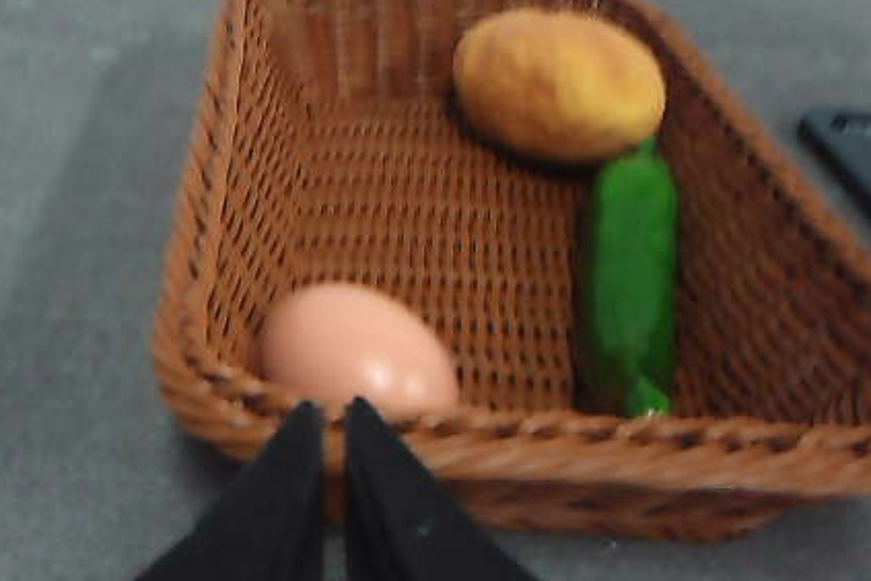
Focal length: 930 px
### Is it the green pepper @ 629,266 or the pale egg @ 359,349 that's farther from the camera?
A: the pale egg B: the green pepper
B: the green pepper

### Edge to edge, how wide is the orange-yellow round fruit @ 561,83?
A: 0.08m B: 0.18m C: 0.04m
A: 0.08m

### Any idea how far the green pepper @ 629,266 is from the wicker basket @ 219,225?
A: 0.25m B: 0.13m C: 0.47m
B: 0.13m

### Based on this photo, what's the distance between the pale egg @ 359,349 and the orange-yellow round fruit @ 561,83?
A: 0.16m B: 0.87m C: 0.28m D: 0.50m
A: 0.16m

